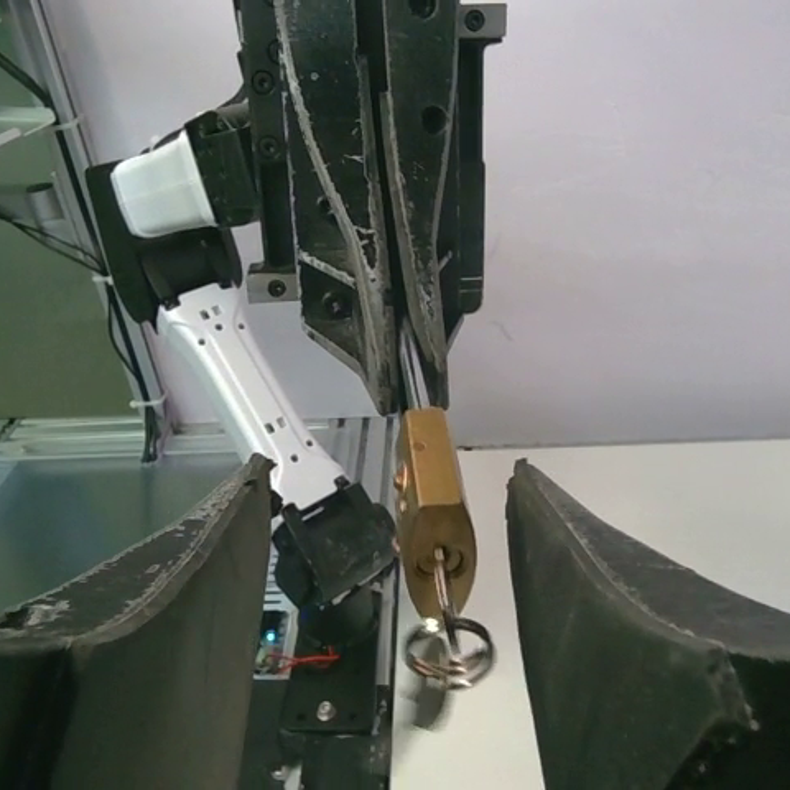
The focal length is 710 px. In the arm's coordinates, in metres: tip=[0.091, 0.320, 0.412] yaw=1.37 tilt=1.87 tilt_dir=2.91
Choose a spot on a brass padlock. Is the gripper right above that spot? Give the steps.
Brass padlock: at (432, 502)
Where the gripper would land: below the picture
Error right in the picture: about 0.009 m
Error up in the picture: about -0.028 m (as if seen from straight overhead; perspective puts the point's pixel above the landing spot)
Picture right, in the arm's axes = (cos(yaw), sin(yaw)) = (cos(1.37), sin(1.37)) = (0.199, 0.980)
Picture up, in the arm's axes = (-sin(yaw), cos(yaw)) = (-0.980, 0.199)
Move = error right * picture right + error up * picture up = 0.009 * (0.199, 0.980) + (-0.028) * (-0.980, 0.199) = (0.029, 0.003) m
New position = tip + move = (0.091, 0.320) + (0.029, 0.003) = (0.120, 0.323) m
Length of the move = sqrt(0.029^2 + 0.003^2) = 0.029 m
Lined up (within 0.02 m)? 0.029 >= 0.02, so no
